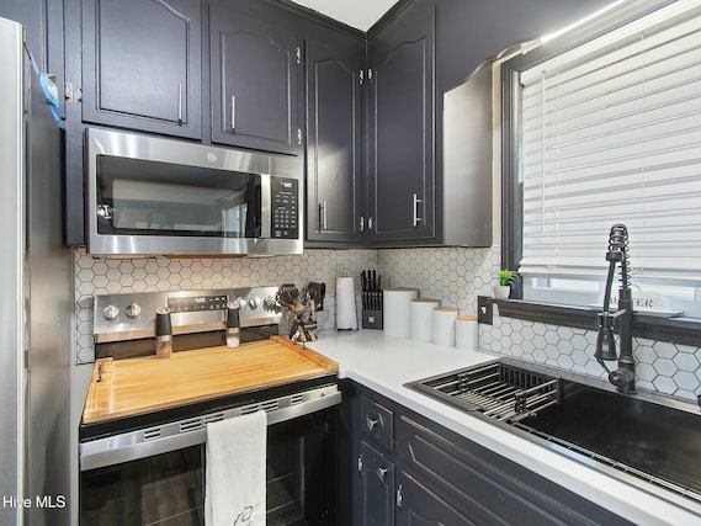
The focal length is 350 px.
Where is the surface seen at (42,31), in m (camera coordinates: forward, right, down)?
(1.13, -1.00, -0.75)

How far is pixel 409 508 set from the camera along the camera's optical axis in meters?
1.12

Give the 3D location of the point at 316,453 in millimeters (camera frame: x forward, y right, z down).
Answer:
(1390, -138, 760)

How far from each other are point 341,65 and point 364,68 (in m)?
0.15

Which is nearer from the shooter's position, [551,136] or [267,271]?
[551,136]

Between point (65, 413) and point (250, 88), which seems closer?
point (65, 413)

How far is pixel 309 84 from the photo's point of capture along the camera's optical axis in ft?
5.49

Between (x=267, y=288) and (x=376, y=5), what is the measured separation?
1.47 metres

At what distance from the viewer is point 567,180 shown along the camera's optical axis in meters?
1.37

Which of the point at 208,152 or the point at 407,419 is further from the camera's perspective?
the point at 208,152

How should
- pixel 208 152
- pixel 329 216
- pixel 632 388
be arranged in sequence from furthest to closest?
pixel 329 216, pixel 208 152, pixel 632 388

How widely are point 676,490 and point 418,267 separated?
142 cm

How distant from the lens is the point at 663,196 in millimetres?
1124

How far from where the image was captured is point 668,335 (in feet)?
3.50

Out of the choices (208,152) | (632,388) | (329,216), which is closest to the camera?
(632,388)

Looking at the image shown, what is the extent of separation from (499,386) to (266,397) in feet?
2.87

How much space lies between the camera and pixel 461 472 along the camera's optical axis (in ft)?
3.11

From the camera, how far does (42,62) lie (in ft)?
3.71

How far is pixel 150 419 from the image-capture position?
3.43 ft

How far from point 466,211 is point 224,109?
1.10m

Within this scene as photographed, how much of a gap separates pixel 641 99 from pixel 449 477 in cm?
135

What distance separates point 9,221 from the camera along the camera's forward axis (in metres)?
0.67

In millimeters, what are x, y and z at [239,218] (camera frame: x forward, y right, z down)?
(1444, -460, -184)
